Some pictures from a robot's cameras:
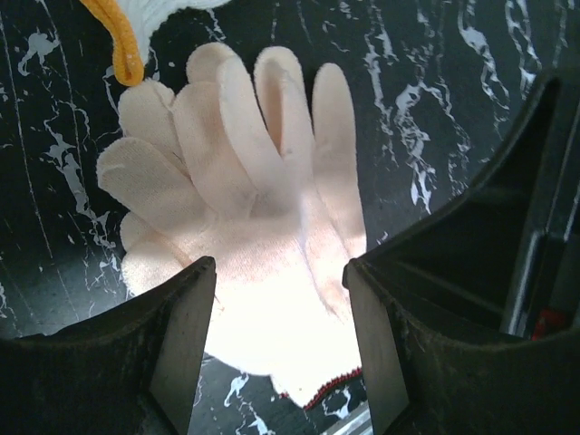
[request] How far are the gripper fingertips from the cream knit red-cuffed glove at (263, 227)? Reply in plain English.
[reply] The distance from the fingertips to the cream knit red-cuffed glove at (263, 227) is 3.9 cm.
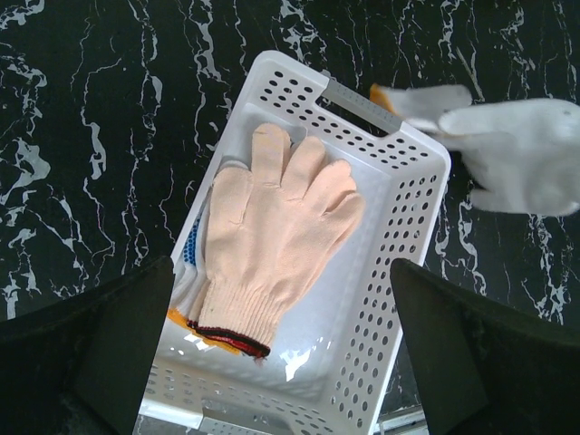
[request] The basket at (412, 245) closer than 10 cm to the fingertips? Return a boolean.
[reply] false
